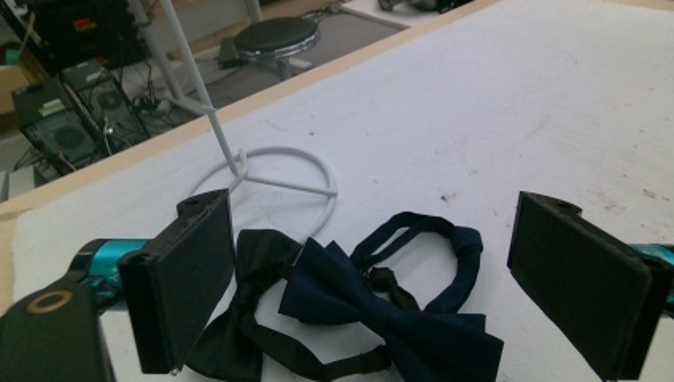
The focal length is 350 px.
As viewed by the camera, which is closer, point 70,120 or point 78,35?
point 70,120

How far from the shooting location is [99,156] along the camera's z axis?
1283mm

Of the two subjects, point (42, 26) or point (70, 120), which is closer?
point (70, 120)

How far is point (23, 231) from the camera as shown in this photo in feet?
1.000

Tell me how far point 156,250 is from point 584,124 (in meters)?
0.372

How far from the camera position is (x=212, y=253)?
0.272 feet

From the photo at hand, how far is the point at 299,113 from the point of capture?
39.2cm

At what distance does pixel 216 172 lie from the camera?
331mm

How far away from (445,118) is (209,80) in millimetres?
1962

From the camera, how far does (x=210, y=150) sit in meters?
0.360

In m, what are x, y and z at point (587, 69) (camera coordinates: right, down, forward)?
(0.284, -0.138, 0.389)

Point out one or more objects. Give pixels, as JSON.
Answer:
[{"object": "black bow tie", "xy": [247, 327]}]

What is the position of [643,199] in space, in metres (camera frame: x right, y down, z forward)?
(0.223, 0.006, 0.249)

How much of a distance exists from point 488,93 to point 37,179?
1581 millimetres

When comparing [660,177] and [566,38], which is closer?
[660,177]

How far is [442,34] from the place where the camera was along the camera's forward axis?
1.664 ft

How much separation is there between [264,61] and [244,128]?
897mm

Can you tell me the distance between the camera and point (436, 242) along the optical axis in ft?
0.801
